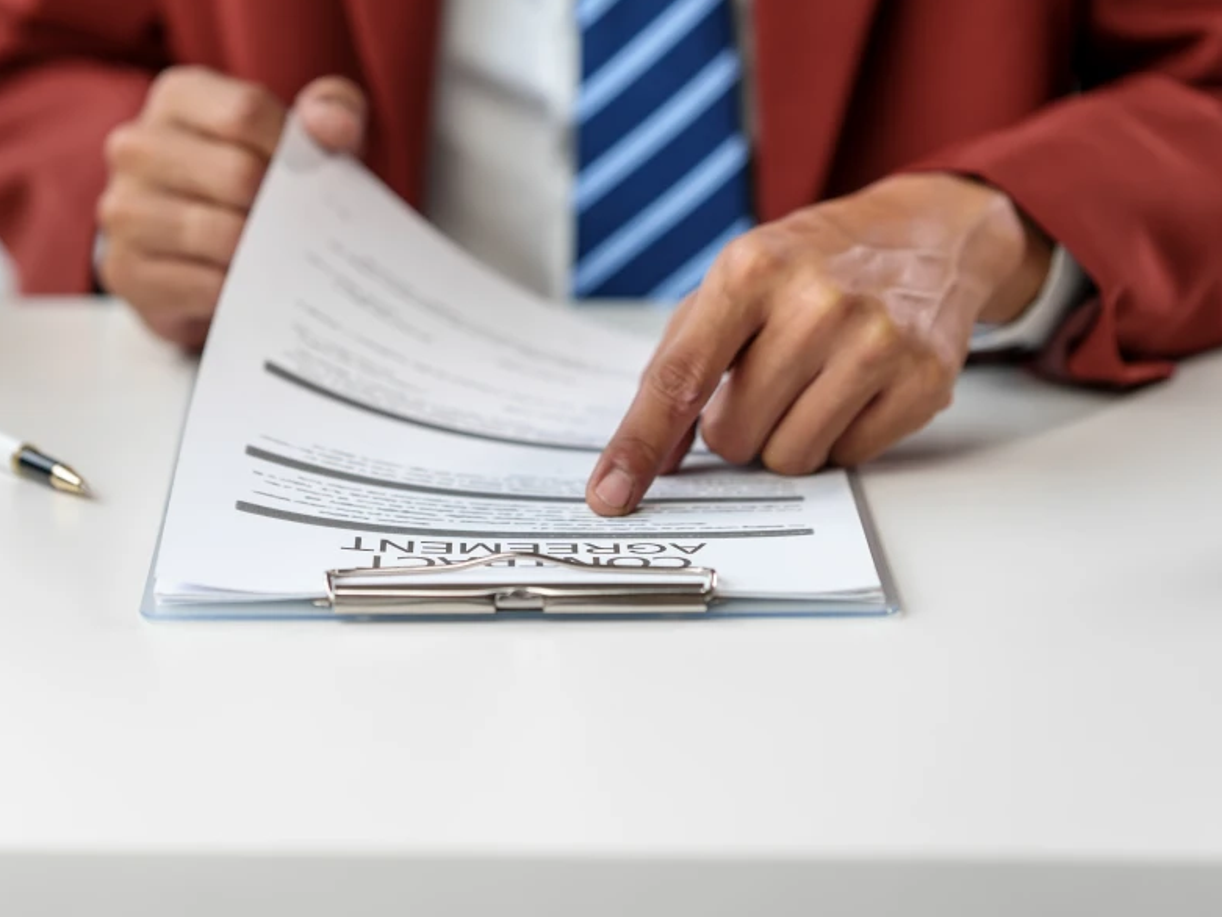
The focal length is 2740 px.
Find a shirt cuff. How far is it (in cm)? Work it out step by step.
Position in the image: (1038, 312)
Edge pixels: (972, 351), (1080, 268)
Size in the image = √((1080 − 972)² + (351 − 268)²) = 136 px
Physical size ≈ 5.2 cm
Depth = focal length × physical size / size in the image = 2740 × 5.2 / 136 = 104.8 cm
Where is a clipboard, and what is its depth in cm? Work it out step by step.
Position in the image: (524, 590)
Edge pixels: (141, 607), (891, 586)
Size in the image = √((891 − 141)² + (607 − 586)²) = 750 px
Physical size ≈ 22.5 cm
Depth = focal length × physical size / size in the image = 2740 × 22.5 / 750 = 82.2 cm
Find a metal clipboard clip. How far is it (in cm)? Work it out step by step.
Position in the image: (517, 590)
Edge pixels: (326, 590), (717, 587)
Size in the image = √((717 − 326)² + (590 − 587)²) = 391 px
Physical size ≈ 11.7 cm
Depth = focal length × physical size / size in the image = 2740 × 11.7 / 391 = 82.0 cm
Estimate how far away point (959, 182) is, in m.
1.03
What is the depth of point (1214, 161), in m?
1.08
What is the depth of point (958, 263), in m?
0.98
